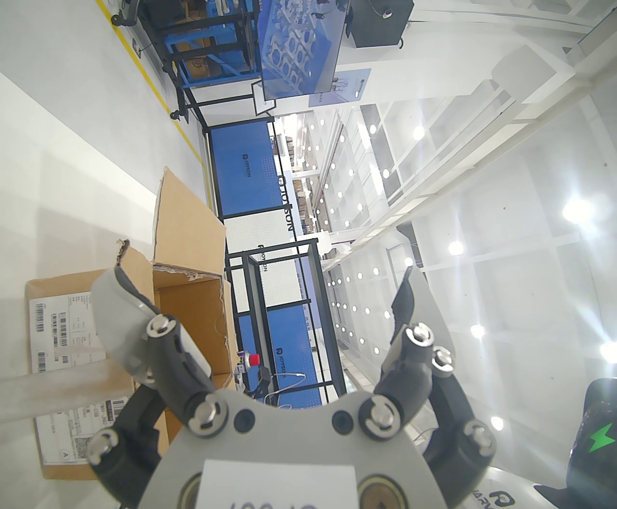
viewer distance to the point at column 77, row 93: 112.4 cm
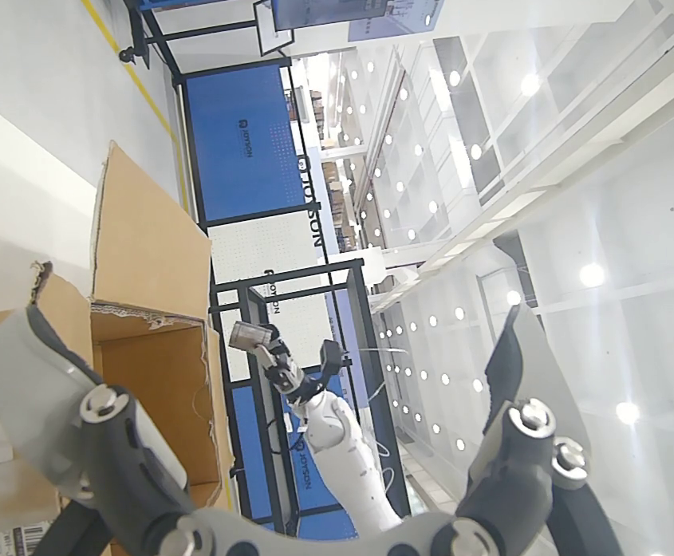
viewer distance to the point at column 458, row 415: 560.9 cm
